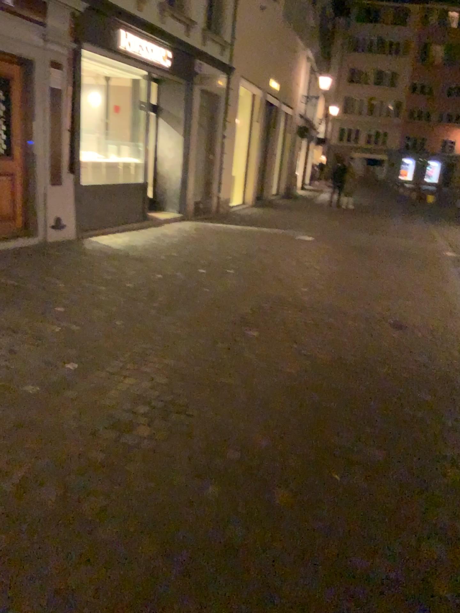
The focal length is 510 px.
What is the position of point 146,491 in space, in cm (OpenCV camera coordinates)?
(-35, 81, 217)

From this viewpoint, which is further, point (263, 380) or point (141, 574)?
point (263, 380)

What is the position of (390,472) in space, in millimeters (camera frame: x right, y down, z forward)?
(792, 844, 2500)

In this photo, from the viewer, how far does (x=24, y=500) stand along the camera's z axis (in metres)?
2.05

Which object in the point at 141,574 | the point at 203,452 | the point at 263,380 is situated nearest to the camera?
the point at 141,574

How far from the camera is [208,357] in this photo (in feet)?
12.4

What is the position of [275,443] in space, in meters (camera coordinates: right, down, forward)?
(0.24, 0.74, 2.65)

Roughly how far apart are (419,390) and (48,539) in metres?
2.58

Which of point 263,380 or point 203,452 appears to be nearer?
point 203,452

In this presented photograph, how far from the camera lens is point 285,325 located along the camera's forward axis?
4.67 meters

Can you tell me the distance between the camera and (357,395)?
333 cm

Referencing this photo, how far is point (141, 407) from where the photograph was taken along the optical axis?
2.92 m

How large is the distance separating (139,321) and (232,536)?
2.70 metres

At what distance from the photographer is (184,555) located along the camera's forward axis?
5.99 feet

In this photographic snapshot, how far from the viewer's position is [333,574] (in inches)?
70.9

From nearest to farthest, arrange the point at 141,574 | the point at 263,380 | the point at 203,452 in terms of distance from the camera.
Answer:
the point at 141,574 < the point at 203,452 < the point at 263,380

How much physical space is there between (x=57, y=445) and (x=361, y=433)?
1612 millimetres

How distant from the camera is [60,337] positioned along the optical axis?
3.84 meters

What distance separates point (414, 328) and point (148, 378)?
9.47 ft

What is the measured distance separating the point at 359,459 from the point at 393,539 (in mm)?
567

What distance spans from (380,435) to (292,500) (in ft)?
2.82

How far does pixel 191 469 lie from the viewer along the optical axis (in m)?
2.35
